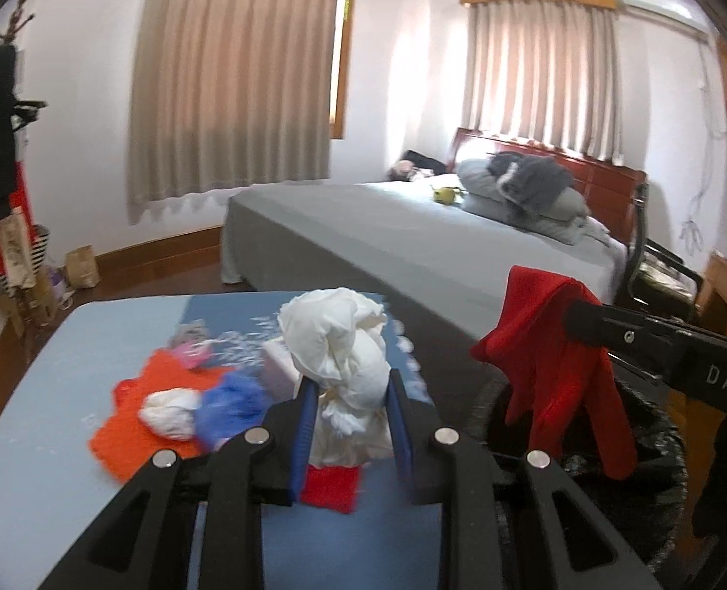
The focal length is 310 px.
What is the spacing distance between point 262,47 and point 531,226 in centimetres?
208.5

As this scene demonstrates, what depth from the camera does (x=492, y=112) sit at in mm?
2210

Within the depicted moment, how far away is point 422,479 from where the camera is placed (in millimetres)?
67

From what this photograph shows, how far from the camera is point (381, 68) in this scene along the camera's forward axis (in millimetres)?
2344

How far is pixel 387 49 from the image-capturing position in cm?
227.0

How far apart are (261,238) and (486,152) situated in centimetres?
218.2

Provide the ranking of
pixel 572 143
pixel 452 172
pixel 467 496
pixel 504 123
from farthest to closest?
pixel 452 172
pixel 504 123
pixel 572 143
pixel 467 496

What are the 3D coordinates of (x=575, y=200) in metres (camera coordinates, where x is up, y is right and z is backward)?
(0.482, 1.073, -1.233)

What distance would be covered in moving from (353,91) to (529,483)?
114.26 inches

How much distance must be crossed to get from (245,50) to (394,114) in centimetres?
162.4

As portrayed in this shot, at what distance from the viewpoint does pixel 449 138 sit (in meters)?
2.697

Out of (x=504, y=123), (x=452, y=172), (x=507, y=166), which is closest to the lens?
(x=507, y=166)

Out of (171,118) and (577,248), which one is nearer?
(577,248)

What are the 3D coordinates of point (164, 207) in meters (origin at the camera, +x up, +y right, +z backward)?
(0.610, -1.349, -1.730)

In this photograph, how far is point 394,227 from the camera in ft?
3.636

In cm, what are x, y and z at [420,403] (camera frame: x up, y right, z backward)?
(-3.6, 1.9, -9.6)

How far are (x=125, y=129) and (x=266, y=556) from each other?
2193 mm

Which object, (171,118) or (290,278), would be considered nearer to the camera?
(290,278)

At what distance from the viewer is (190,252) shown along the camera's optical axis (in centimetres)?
196.0

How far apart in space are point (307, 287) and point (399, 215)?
538 mm

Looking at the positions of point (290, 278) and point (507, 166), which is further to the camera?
point (507, 166)

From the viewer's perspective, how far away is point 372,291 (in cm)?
80.3

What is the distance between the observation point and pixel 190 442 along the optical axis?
0.206m
